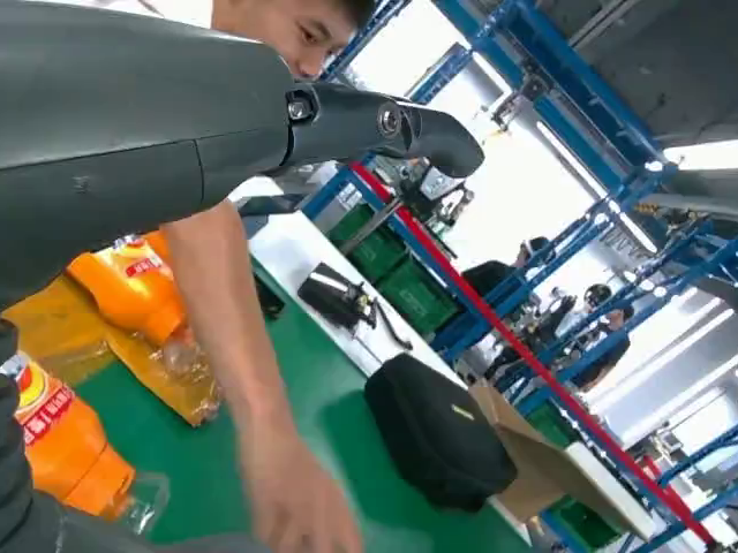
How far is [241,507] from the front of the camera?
1.509 feet

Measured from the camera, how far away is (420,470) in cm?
73.4

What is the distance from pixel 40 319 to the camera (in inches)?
16.88

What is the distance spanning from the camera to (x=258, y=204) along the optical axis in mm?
956
